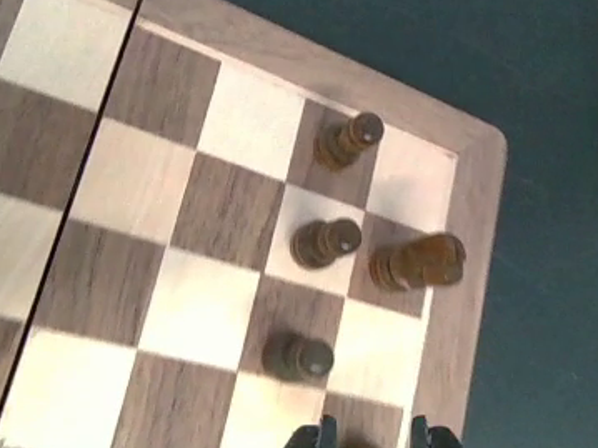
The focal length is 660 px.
Depth of the point at column 505, row 5 from the viewer, in millimeters? Return JSON.
=> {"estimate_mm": 297}
Depth of the point at column 480, row 67 from the viewer, in millimeters? Return JSON.
=> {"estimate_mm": 285}
Depth of the point at column 232, row 224 from the viewer, in millimeters? Return JSON.
=> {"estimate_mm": 205}
